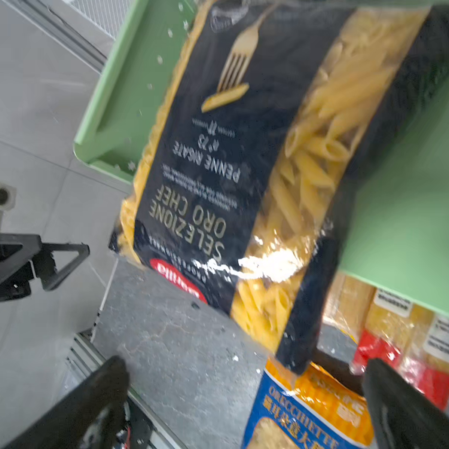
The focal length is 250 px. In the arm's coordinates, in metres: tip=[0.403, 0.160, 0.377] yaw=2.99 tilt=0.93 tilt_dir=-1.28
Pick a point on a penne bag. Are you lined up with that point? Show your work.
Penne bag: at (301, 85)
Where the gripper would land, going straight down: (308, 348)
Offset right in the image ≈ 0.025 m (measured in the arm's xy plane; from this camera angle, the point appears left of the landing spot)
Offset up in the image ≈ 0.136 m
Image right, in the arm's axes = (cos(yaw), sin(yaw)) = (cos(2.99), sin(2.99)) = (-0.989, 0.151)
Image up, in the arm's axes = (-sin(yaw), cos(yaw)) = (-0.151, -0.989)
Move = offset right × image right + offset up × image up = 0.025 × (-0.989, 0.151) + 0.136 × (-0.151, -0.989) = (-0.045, -0.131) m
Target = tip + move = (0.403, 0.160) + (-0.045, -0.131) = (0.358, 0.029) m
Length of the move = √((-0.045)² + (-0.131)²) = 0.139 m
Lined up (within 0.02 m)? 0.139 ≥ 0.02, so no
